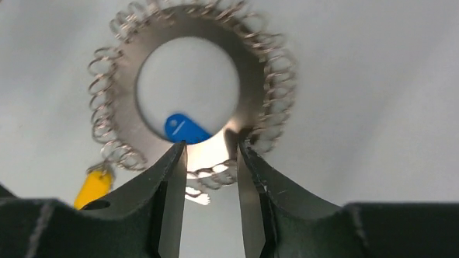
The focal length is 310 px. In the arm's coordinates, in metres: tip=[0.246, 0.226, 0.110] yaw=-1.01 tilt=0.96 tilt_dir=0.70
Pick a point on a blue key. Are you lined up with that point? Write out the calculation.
Blue key: pixel (180, 127)
Where the gripper would land if lowered vertically: (236, 141)
Gap right in the picture ~ -0.046 m
Gap up in the picture ~ 0.012 m
Picture right, in the arm's axes = (cos(yaw), sin(yaw)) = (cos(-1.01), sin(-1.01)) = (0.532, -0.847)
Picture up, in the arm's axes = (-sin(yaw), cos(yaw)) = (0.847, 0.532)
Move = gap right * picture right + gap up * picture up = -0.046 * (0.532, -0.847) + 0.012 * (0.847, 0.532) = (-0.014, 0.045) m
New position = tip + move = (0.246, 0.226) + (-0.014, 0.045) = (0.232, 0.271) m
Distance to move = sqrt((-0.014)**2 + 0.045**2) = 0.047 m
Lined up (within 0.02 m)? 0.047 >= 0.02, so no
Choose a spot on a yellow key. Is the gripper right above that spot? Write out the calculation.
Yellow key: pixel (97, 185)
Where the gripper would land if lowered vertically: (236, 141)
Gap right in the picture ~ -0.120 m
Gap up in the picture ~ -0.038 m
Picture right, in the arm's axes = (cos(yaw), sin(yaw)) = (cos(-1.01), sin(-1.01)) = (0.532, -0.847)
Picture up, in the arm's axes = (-sin(yaw), cos(yaw)) = (0.847, 0.532)
Move = gap right * picture right + gap up * picture up = -0.120 * (0.532, -0.847) + (-0.038) * (0.847, 0.532) = (-0.096, 0.081) m
New position = tip + move = (0.246, 0.226) + (-0.096, 0.081) = (0.150, 0.307) m
Distance to move = sqrt((-0.096)**2 + 0.081**2) = 0.126 m
Lined up (within 0.02 m)? 0.126 >= 0.02, so no
